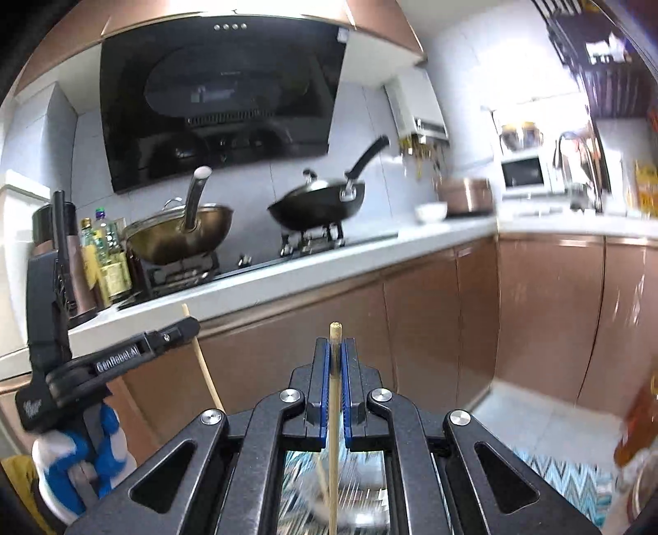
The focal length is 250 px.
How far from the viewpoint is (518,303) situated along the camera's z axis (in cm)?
79.4

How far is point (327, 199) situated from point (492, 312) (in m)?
0.743

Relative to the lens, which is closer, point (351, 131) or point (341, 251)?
point (341, 251)

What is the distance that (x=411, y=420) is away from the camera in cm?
6.8

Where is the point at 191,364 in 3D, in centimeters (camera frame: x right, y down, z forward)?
(-24.6, 14.5, 36.9)

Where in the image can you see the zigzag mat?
(567, 473)

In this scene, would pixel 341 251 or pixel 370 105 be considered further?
pixel 370 105

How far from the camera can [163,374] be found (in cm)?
34.4

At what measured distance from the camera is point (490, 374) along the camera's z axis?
92.9cm

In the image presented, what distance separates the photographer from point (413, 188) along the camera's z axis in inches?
53.01

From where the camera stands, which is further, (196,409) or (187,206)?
(187,206)

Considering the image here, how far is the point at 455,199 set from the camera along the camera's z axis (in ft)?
3.915

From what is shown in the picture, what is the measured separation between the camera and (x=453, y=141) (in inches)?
52.45

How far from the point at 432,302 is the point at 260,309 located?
450mm

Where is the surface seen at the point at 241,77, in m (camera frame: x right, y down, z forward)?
(-0.296, -0.645, 0.575)

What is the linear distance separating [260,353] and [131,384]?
260 millimetres

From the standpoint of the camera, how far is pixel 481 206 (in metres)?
1.141

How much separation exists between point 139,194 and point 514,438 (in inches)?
68.41
